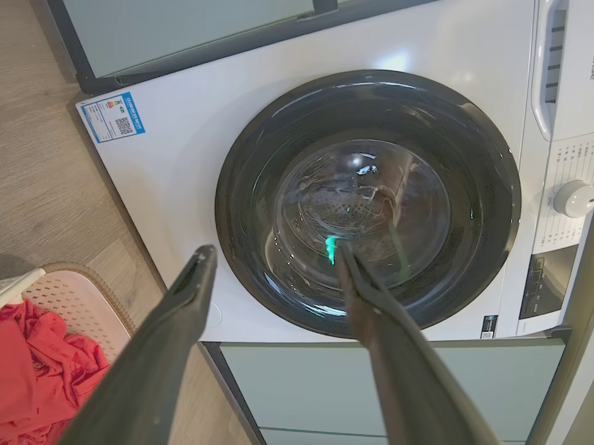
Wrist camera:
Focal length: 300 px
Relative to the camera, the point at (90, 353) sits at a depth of 43.6 cm.
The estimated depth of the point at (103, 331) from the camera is 43.1 cm.
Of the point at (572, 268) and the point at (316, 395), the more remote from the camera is the point at (316, 395).
